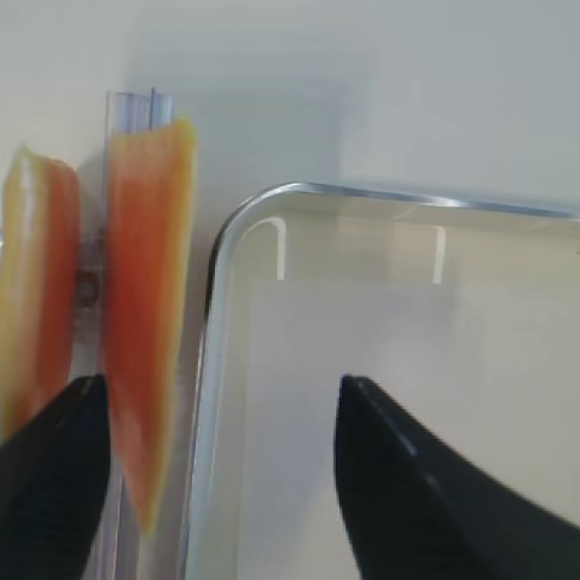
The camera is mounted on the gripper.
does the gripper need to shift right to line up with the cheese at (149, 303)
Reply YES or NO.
NO
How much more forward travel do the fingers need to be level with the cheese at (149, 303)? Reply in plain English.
In the gripper's forward direction, the gap from the tips to the cheese at (149, 303) measures 0.009 meters.
